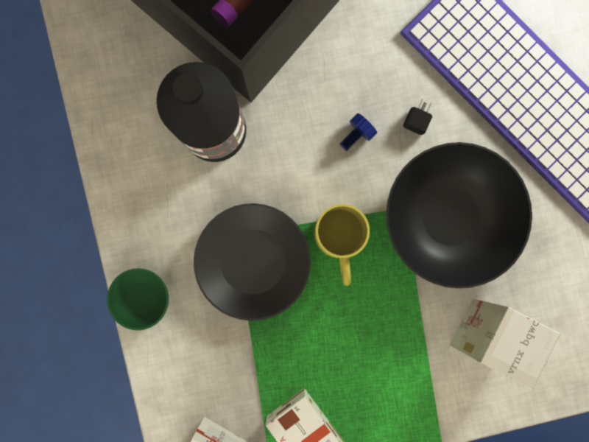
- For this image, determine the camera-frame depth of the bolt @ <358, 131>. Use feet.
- Maybe 4.0 feet.
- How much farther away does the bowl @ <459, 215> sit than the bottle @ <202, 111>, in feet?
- About 0.9 feet further away.
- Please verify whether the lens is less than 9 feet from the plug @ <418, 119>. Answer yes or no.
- yes
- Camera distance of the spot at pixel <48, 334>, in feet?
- About 6.8 feet from the camera.
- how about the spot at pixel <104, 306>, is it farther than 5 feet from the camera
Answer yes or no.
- yes
